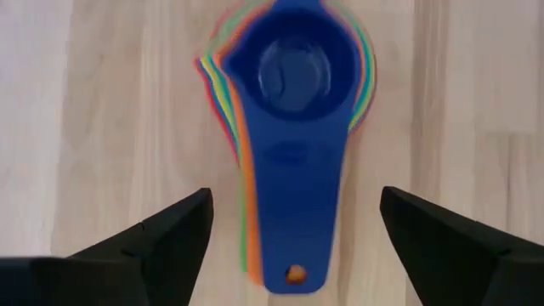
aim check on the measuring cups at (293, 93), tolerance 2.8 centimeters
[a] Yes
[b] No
b
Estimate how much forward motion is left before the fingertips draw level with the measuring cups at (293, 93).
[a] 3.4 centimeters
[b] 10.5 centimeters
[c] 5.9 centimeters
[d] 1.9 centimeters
a
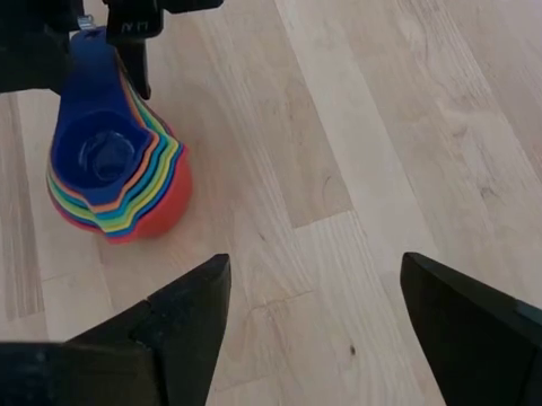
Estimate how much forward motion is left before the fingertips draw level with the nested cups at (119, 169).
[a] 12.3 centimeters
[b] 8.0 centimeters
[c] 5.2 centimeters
a
